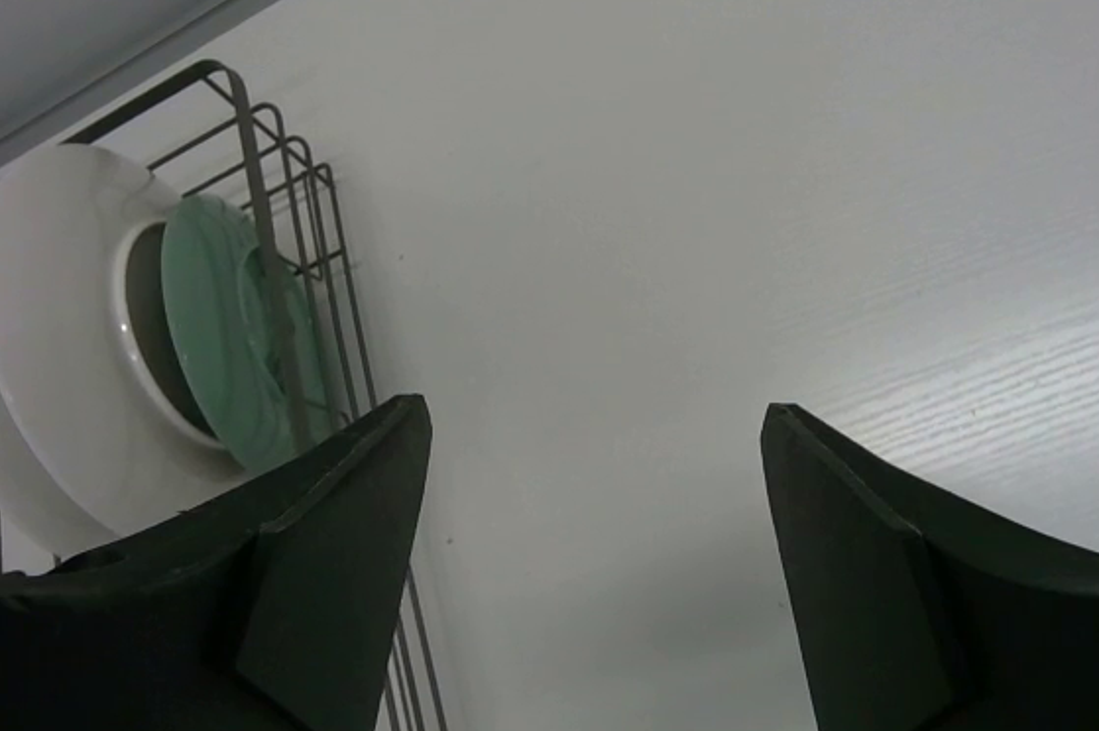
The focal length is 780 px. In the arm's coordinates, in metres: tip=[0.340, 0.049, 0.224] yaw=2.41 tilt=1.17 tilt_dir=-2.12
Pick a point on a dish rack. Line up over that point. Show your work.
Dish rack: pixel (286, 281)
Where the gripper would land: (791, 483)
Error right in the picture ≈ -0.248 m
Error up in the picture ≈ 0.109 m
Picture right, in the arm's axes = (cos(yaw), sin(yaw)) = (cos(2.41), sin(2.41)) = (-0.744, 0.668)
Picture up, in the arm's axes = (-sin(yaw), cos(yaw)) = (-0.668, -0.744)
Move = error right × picture right + error up × picture up = -0.248 × (-0.744, 0.668) + 0.109 × (-0.668, -0.744) = (0.112, -0.247) m
New position = tip + move = (0.340, 0.049) + (0.112, -0.247) = (0.452, -0.198) m
Distance to move = √(0.112² + (-0.247)²) = 0.271 m
Lined up before the move (within 0.02 m)? 0.271 ≥ 0.02, so no
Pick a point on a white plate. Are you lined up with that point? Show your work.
White plate: pixel (59, 340)
Where the gripper would land: (791, 483)
Error right in the picture ≈ -0.244 m
Error up in the picture ≈ 0.051 m
Picture right, in the arm's axes = (cos(yaw), sin(yaw)) = (cos(2.41), sin(2.41)) = (-0.744, 0.668)
Picture up, in the arm's axes = (-sin(yaw), cos(yaw)) = (-0.668, -0.744)
Move = error right × picture right + error up × picture up = -0.244 × (-0.744, 0.668) + 0.051 × (-0.668, -0.744) = (0.147, -0.201) m
New position = tip + move = (0.340, 0.049) + (0.147, -0.201) = (0.487, -0.152) m
Distance to move = √(0.147² + (-0.201)²) = 0.249 m
Lined up (within 0.02 m)? 0.249 ≥ 0.02, so no
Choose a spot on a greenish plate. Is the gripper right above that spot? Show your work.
Greenish plate: pixel (238, 362)
Where the gripper would land: (791, 483)
Error right in the picture ≈ -0.222 m
Error up in the picture ≈ 0.053 m
Picture right, in the arm's axes = (cos(yaw), sin(yaw)) = (cos(2.41), sin(2.41)) = (-0.744, 0.668)
Picture up, in the arm's axes = (-sin(yaw), cos(yaw)) = (-0.668, -0.744)
Move = error right × picture right + error up × picture up = -0.222 × (-0.744, 0.668) + 0.053 × (-0.668, -0.744) = (0.130, -0.188) m
New position = tip + move = (0.340, 0.049) + (0.130, -0.188) = (0.470, -0.139) m
Distance to move = √(0.130² + (-0.188)²) = 0.229 m
Lined up (within 0.02 m)? 0.229 ≥ 0.02, so no
